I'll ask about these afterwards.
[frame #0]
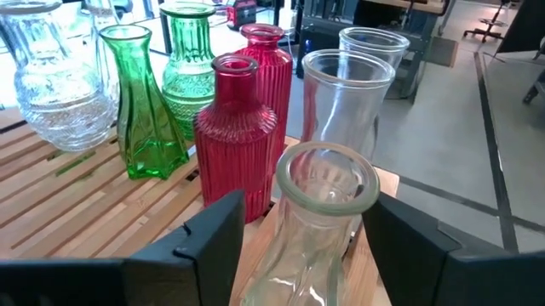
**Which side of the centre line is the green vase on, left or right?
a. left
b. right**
a

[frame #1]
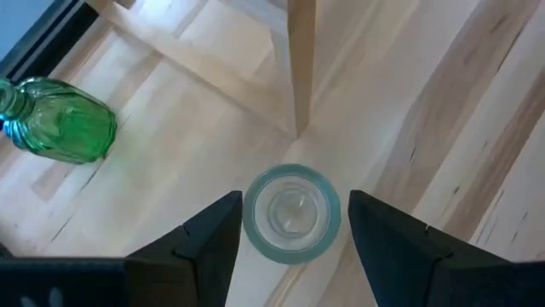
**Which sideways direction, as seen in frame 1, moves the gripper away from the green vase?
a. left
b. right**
b

